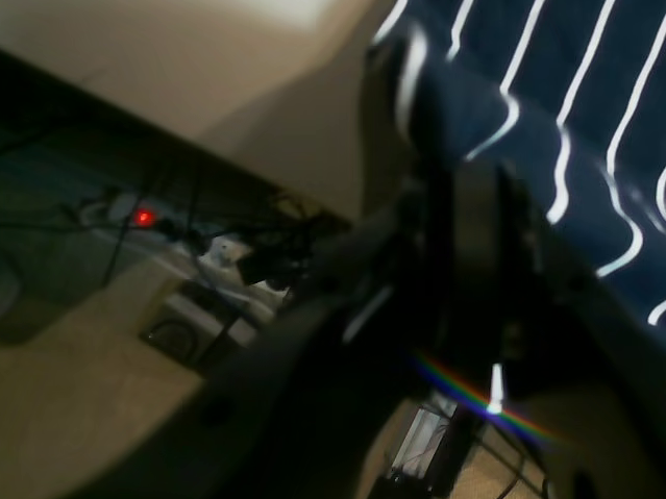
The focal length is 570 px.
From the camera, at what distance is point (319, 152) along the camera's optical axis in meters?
0.202

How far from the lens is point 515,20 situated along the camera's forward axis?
183 mm

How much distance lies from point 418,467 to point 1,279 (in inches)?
26.51

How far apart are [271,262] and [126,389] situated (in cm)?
28.2

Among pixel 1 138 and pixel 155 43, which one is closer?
pixel 155 43

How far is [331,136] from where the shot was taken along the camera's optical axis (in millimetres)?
201

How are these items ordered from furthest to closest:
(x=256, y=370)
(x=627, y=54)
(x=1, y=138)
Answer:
(x=1, y=138)
(x=627, y=54)
(x=256, y=370)

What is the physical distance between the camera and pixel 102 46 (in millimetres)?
198

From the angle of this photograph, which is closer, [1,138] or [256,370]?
[256,370]

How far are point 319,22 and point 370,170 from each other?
2.11 inches

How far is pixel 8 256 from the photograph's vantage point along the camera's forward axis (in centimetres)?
91.6

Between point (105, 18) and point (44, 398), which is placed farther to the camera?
point (44, 398)

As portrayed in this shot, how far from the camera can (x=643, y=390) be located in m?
0.059

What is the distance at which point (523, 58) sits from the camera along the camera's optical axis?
182mm

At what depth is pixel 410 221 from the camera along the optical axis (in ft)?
0.312

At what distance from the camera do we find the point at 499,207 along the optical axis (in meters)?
0.096

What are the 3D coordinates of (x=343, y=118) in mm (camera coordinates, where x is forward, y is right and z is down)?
(201, 4, -46)

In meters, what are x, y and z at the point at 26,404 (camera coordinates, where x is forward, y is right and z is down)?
(0.939, -0.427, 0.222)

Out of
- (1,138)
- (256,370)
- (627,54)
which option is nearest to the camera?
(256,370)

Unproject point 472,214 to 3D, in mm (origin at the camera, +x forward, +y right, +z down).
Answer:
(96, 24, -6)

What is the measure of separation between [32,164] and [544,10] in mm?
871

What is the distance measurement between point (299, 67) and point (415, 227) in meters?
0.124
